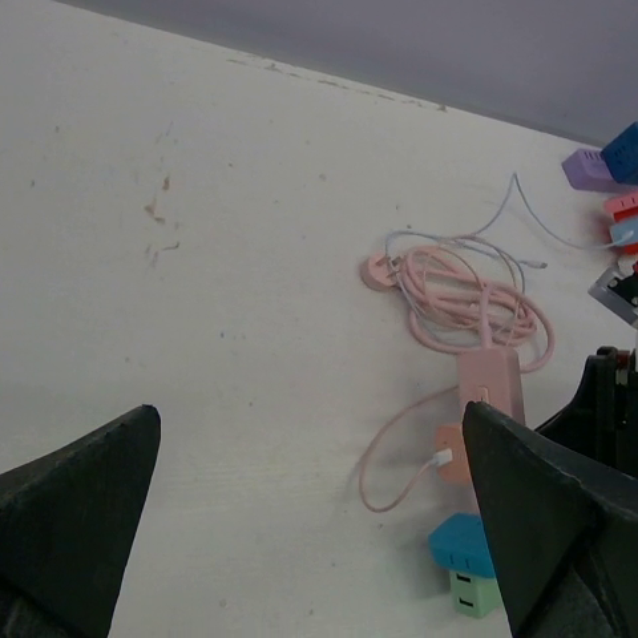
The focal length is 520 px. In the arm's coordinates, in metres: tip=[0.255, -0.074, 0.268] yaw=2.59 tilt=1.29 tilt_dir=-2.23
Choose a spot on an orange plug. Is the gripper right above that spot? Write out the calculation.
Orange plug: pixel (449, 445)
Spot straight below the gripper: (188, 499)
Gap right in the picture: about 0.197 m
Gap up in the picture: about 0.045 m
Picture right, in the arm's axes = (cos(yaw), sin(yaw)) = (cos(2.59), sin(2.59)) = (-0.852, 0.524)
Picture up, in the arm's axes = (-sin(yaw), cos(yaw)) = (-0.524, -0.852)
Move = gap right * picture right + gap up * picture up = 0.197 * (-0.852, 0.524) + 0.045 * (-0.524, -0.852) = (-0.191, 0.065) m
New position = tip + move = (0.255, -0.074) + (-0.191, 0.065) = (0.064, -0.009) m
Distance to move = sqrt((-0.191)^2 + 0.065^2) = 0.202 m
Lined up (within 0.02 m)? 0.202 >= 0.02, so no
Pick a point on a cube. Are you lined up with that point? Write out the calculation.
Cube: pixel (463, 548)
Spot straight below the gripper: (188, 499)
Gap right in the picture: about 0.192 m
Gap up in the picture: about -0.032 m
Picture right, in the arm's axes = (cos(yaw), sin(yaw)) = (cos(2.59), sin(2.59)) = (-0.852, 0.524)
Picture up, in the arm's axes = (-sin(yaw), cos(yaw)) = (-0.524, -0.852)
Move = gap right * picture right + gap up * picture up = 0.192 * (-0.852, 0.524) + (-0.032) * (-0.524, -0.852) = (-0.147, 0.128) m
New position = tip + move = (0.255, -0.074) + (-0.147, 0.128) = (0.108, 0.054) m
Distance to move = sqrt((-0.147)^2 + 0.128^2) = 0.195 m
Lined up (within 0.02 m)? 0.195 >= 0.02, so no
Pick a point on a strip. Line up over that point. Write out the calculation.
Strip: pixel (488, 379)
Spot straight below the gripper: (188, 499)
Gap right in the picture: about 0.208 m
Gap up in the picture: about 0.090 m
Picture right, in the arm's axes = (cos(yaw), sin(yaw)) = (cos(2.59), sin(2.59)) = (-0.852, 0.524)
Picture up, in the arm's axes = (-sin(yaw), cos(yaw)) = (-0.524, -0.852)
Move = gap right * picture right + gap up * picture up = 0.208 * (-0.852, 0.524) + 0.090 * (-0.524, -0.852) = (-0.224, 0.032) m
New position = tip + move = (0.255, -0.074) + (-0.224, 0.032) = (0.031, -0.042) m
Distance to move = sqrt((-0.224)^2 + 0.032^2) = 0.226 m
Lined up before moving (within 0.02 m)? 0.226 >= 0.02, so no
